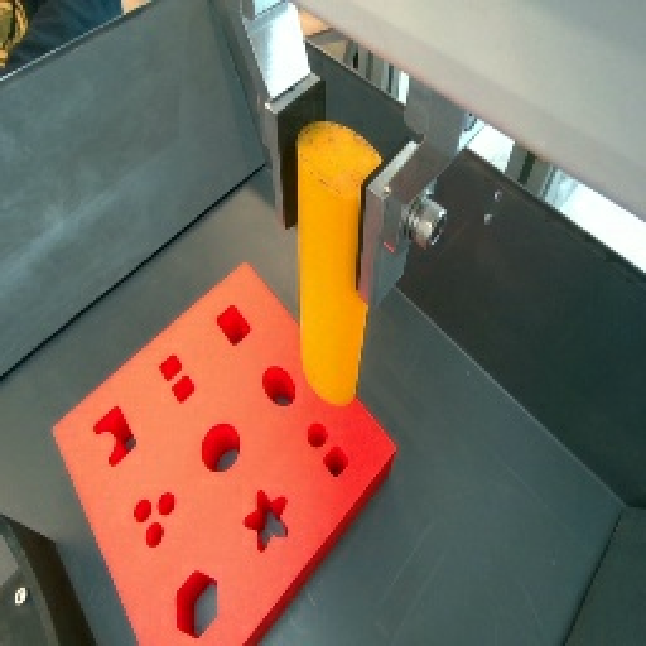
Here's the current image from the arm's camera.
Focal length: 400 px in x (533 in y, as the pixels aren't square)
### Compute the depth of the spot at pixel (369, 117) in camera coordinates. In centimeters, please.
44.5

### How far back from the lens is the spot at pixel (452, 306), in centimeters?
44.1

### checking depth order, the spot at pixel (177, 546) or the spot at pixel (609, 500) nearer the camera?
spot at pixel (177, 546)

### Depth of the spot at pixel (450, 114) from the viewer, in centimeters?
9.9

